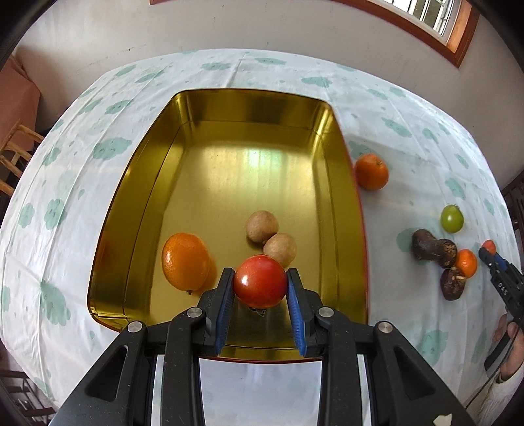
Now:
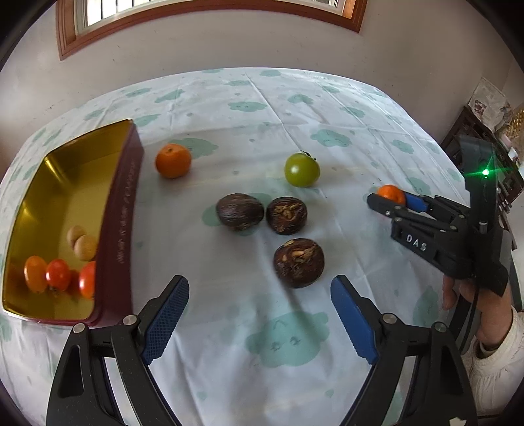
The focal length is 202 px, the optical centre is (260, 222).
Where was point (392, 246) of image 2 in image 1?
[478, 293]
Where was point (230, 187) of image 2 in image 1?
[411, 217]
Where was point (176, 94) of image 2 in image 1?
[324, 83]
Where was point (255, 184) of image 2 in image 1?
[424, 220]
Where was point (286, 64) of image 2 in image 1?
[389, 76]
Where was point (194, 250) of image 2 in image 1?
[393, 271]
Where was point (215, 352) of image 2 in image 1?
hidden
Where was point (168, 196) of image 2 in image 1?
[366, 207]
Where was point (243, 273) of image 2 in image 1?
[419, 296]
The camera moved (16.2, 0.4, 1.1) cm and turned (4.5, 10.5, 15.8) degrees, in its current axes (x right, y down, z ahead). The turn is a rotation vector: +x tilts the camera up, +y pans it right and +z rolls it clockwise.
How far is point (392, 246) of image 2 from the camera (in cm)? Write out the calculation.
Match in image 1: (478, 293)
Lens distortion: too large to triangulate
Depth by eye ≈ 18.6 cm
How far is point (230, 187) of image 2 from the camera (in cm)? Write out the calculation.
Match in image 1: (411, 217)
Lens distortion: too large to triangulate
Depth by eye ≈ 20.6 cm
